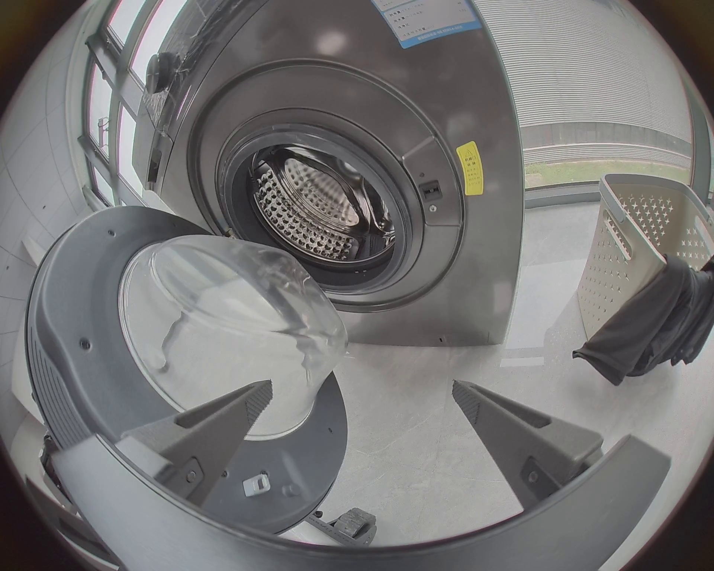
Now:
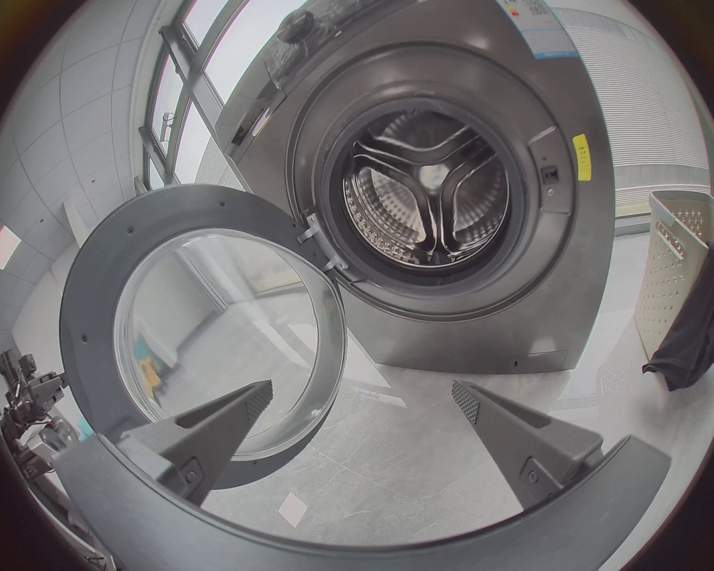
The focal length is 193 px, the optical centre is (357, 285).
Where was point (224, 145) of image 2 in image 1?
[143, 181]
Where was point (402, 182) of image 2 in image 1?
[325, 172]
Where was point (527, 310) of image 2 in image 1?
[435, 303]
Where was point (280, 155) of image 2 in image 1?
[188, 190]
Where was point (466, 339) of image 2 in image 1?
[390, 322]
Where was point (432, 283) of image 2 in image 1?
[346, 282]
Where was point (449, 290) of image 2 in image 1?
[360, 288]
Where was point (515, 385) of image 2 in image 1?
[446, 356]
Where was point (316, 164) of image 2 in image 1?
[218, 195]
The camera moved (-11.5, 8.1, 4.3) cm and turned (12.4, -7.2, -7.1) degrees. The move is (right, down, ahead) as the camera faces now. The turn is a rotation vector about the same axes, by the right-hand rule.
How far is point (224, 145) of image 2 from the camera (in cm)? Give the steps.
Match in image 1: (143, 181)
Lens distortion: too large to triangulate
Depth ≈ 29.7 cm
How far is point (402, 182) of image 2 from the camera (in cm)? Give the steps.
Match in image 1: (325, 172)
Lens distortion: too large to triangulate
Depth ≈ 49.6 cm
